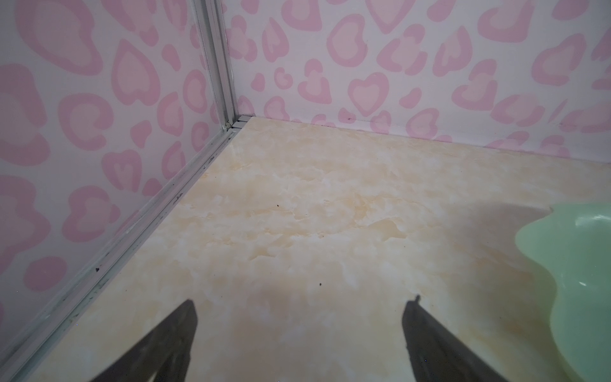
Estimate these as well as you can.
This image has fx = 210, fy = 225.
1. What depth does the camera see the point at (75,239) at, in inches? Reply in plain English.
The point at (75,239) is at a depth of 9.8 inches.
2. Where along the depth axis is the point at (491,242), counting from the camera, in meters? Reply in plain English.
In this image, the depth of the point at (491,242) is roughly 0.240 meters.
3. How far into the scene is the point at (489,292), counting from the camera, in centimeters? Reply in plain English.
In camera coordinates, the point at (489,292) has a depth of 20.0 centimeters.
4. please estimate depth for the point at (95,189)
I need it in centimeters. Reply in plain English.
From the viewpoint of this photo, the point at (95,189) is 26.2 centimeters away.
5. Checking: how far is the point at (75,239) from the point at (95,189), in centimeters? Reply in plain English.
The segment joining the point at (75,239) and the point at (95,189) has a length of 5.8 centimeters.
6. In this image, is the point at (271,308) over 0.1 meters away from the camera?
Yes
